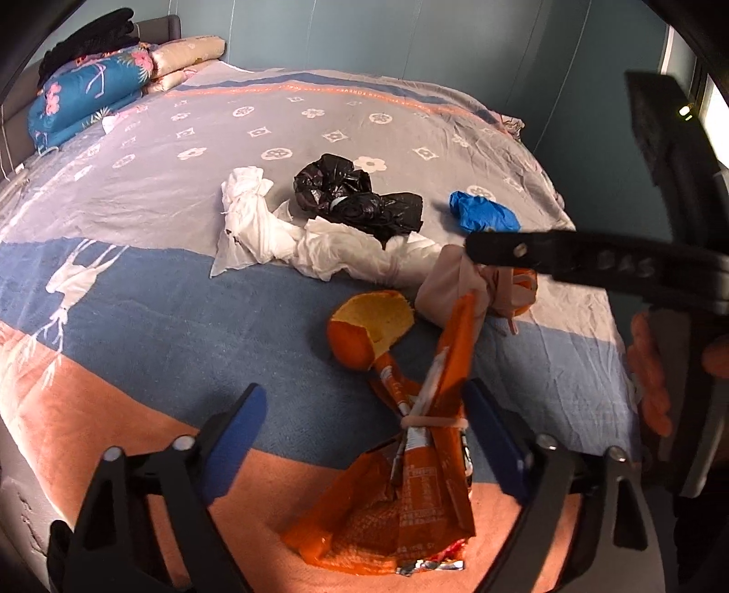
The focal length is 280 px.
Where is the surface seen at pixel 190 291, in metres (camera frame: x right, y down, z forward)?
(-0.127, -0.013, 0.176)

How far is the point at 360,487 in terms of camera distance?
0.337 feet

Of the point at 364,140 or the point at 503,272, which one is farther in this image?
the point at 364,140

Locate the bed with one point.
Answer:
(137, 297)

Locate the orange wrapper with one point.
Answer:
(410, 479)

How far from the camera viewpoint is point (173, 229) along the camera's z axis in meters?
0.218

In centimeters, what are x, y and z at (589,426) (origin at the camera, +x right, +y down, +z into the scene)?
(18.1, 9.3, 15.5)

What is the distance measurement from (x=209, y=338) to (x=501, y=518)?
0.208 meters

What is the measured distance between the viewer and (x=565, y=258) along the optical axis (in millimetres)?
84

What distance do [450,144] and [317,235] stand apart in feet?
1.243

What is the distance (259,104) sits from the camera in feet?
1.500

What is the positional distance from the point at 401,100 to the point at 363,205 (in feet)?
1.815

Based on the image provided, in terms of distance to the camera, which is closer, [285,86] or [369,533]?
[369,533]

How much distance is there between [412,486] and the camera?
0.288 feet

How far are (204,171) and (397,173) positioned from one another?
25.9cm

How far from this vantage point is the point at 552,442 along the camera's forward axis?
0.064m

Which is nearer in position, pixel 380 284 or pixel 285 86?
pixel 380 284

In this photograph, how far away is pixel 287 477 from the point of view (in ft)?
0.384

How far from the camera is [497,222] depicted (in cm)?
25.9
